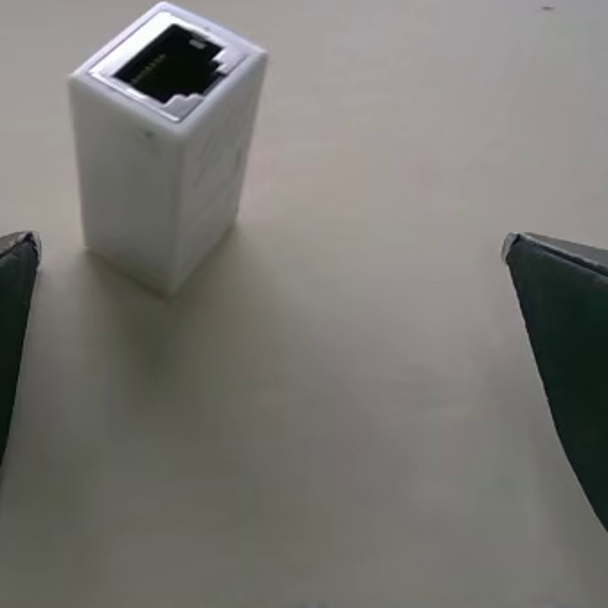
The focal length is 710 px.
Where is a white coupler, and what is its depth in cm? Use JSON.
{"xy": [168, 143], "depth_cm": 8.8}
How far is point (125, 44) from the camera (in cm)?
9.5
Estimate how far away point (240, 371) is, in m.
0.10
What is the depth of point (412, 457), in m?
0.10
